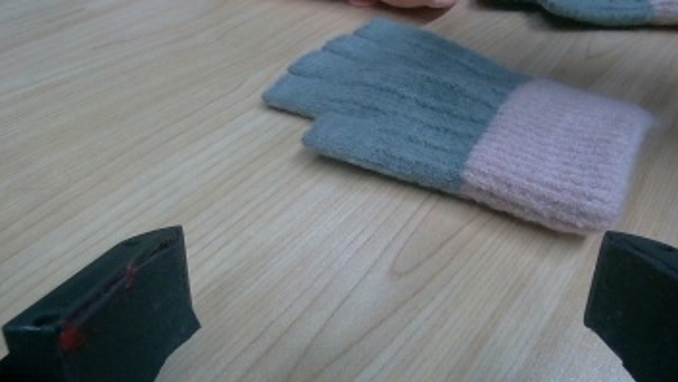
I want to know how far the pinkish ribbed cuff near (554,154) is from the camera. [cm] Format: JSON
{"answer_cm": 15.2}
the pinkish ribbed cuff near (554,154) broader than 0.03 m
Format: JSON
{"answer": true}
